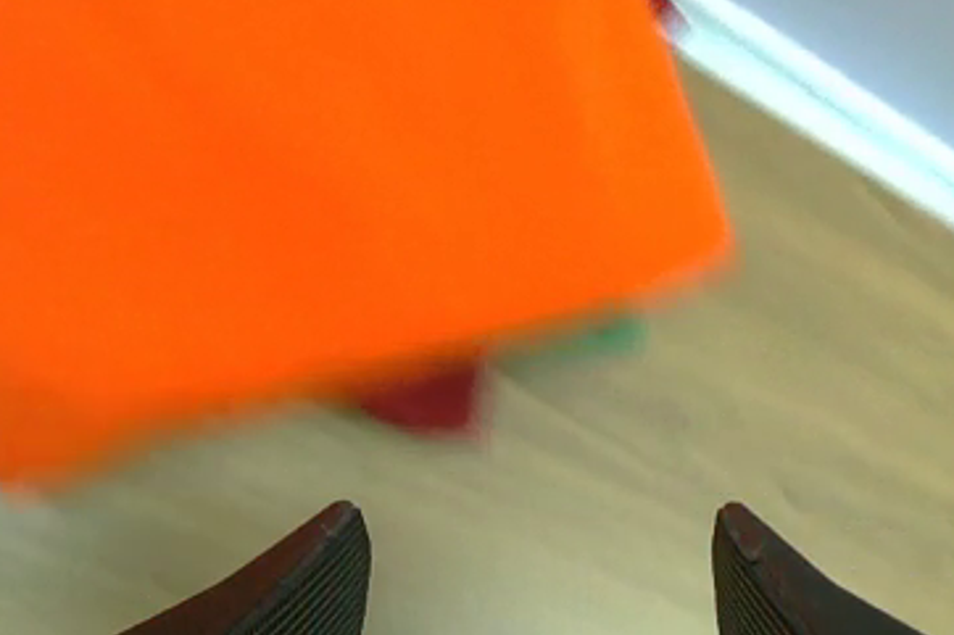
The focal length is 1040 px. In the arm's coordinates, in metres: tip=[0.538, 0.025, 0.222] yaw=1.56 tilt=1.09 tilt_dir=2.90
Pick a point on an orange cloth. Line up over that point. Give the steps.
Orange cloth: at (198, 85)
Where the gripper would land: (304, 555)
Error right in the picture ≈ -0.044 m
Error up in the picture ≈ 0.108 m
Picture right, in the arm's axes = (cos(yaw), sin(yaw)) = (cos(1.56), sin(1.56)) = (0.011, 1.000)
Picture up, in the arm's axes = (-sin(yaw), cos(yaw)) = (-1.000, 0.011)
Move = error right · picture right + error up · picture up = -0.044 · (0.011, 1.000) + 0.108 · (-1.000, 0.011) = (-0.108, -0.043) m
New position = tip + move = (0.538, 0.025) + (-0.108, -0.043) = (0.430, -0.018) m
Distance to move = √((-0.108)² + (-0.043)²) = 0.116 m
Lined up to begin with (within 0.02 m)? 0.116 ≥ 0.02, so no
